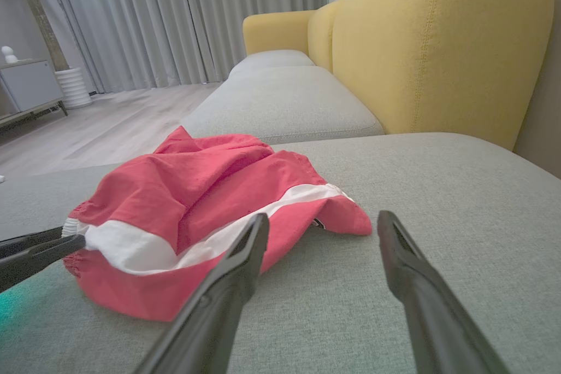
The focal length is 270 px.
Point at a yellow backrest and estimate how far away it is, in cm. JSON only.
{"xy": [441, 39], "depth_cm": 53.0}
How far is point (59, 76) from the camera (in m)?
2.44
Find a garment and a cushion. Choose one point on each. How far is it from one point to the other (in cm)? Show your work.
Garment: at (167, 211), depth ≈ 20.1 cm
Cushion: at (288, 105), depth ≈ 73.5 cm
Difference across the image ≈ 26.8 cm
Depth difference = 73.5 - 20.1 = 53.4 cm
Distance = sqrt(difference across the image^2 + depth difference^2) = sqrt(26.8^2 + 53.4^2) = 59.7 cm
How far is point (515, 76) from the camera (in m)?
0.58
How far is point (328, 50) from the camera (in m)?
1.55
